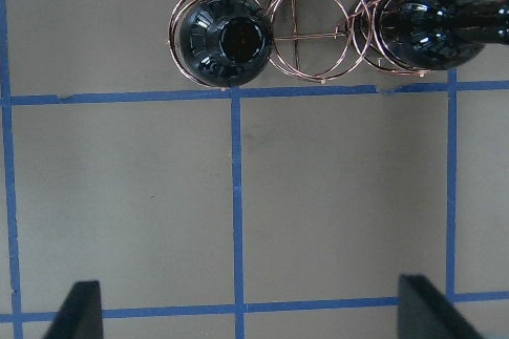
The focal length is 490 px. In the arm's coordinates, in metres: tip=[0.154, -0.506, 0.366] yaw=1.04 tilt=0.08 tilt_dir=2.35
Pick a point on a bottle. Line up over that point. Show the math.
Bottle: pixel (225, 27)
Where the gripper would land: (215, 158)
Error right in the image ~ 0.000 m
Error up in the image ~ 0.102 m
Image right, in the arm's axes = (cos(yaw), sin(yaw)) = (cos(1.04), sin(1.04)) = (0.506, 0.862)
Image up, in the arm's axes = (-sin(yaw), cos(yaw)) = (-0.862, 0.506)
Move = error right * image right + error up * image up = 0.000 * (0.506, 0.862) + 0.102 * (-0.862, 0.506) = (-0.088, 0.052) m
Target = tip + move = (0.154, -0.506) + (-0.088, 0.052) = (0.066, -0.454) m
Length of the move = sqrt((-0.088)**2 + 0.052**2) = 0.102 m
Lined up before the move (within 0.02 m)? 0.102 >= 0.02, so no
